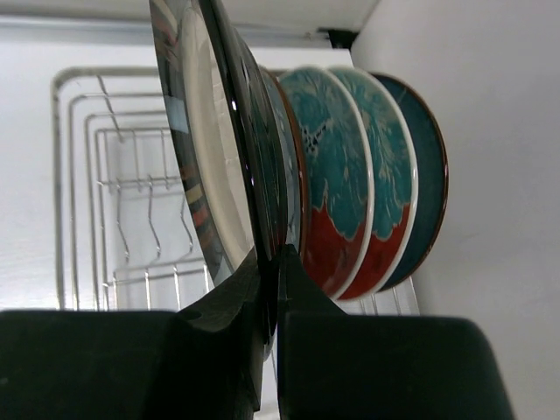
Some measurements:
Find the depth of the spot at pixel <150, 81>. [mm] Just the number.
433
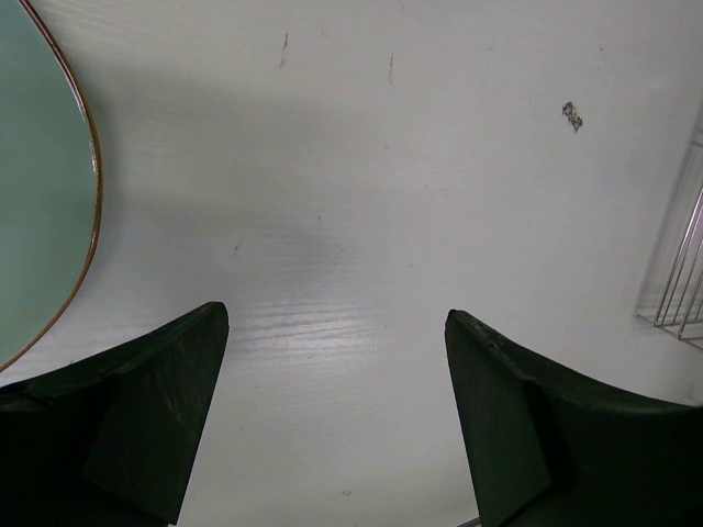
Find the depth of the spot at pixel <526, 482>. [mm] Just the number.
80
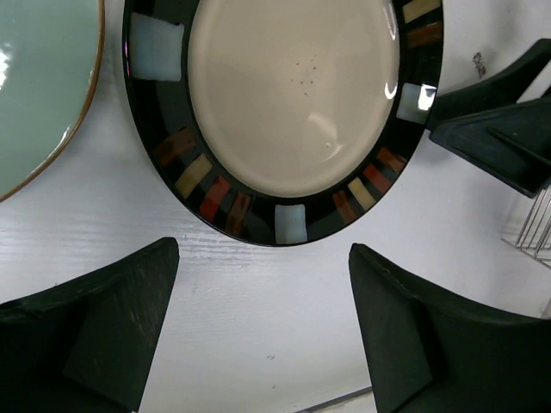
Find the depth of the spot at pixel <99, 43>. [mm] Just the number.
146
